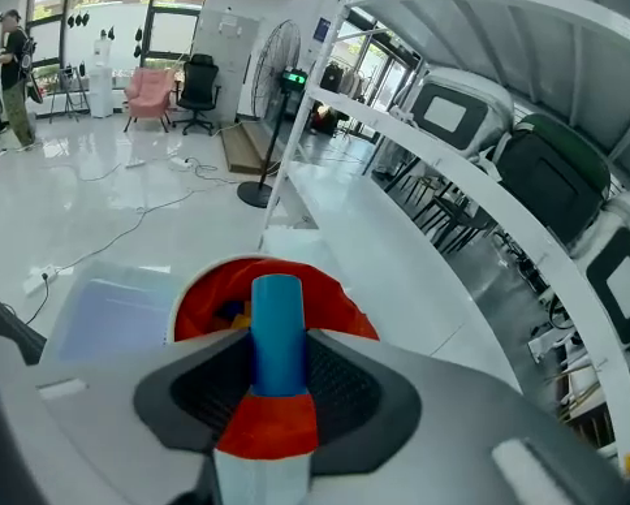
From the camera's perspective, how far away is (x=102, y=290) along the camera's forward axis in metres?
0.228

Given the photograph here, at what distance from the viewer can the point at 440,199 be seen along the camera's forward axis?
1591 millimetres

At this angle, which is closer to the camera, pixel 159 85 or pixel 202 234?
pixel 202 234

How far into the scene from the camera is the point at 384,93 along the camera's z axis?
389.2cm

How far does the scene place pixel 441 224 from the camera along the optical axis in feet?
7.451

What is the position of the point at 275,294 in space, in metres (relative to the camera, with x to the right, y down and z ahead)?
(-0.022, 0.024, 0.110)

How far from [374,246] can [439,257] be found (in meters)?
0.433

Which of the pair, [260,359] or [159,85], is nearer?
[260,359]

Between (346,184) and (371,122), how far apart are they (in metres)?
0.545

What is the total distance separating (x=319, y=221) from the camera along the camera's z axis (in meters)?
0.703

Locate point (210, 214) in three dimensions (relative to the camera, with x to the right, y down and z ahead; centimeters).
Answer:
(-80.8, -29.2, 135.9)

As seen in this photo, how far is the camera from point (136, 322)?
239 millimetres

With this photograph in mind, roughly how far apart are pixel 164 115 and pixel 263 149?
5.356 feet

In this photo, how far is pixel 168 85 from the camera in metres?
1.614

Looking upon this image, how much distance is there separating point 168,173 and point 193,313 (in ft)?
6.428

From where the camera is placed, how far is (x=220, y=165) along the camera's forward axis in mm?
1837

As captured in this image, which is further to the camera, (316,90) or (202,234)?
(202,234)

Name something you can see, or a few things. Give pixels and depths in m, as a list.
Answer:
- blue cylinder block (276,327): 0.105 m
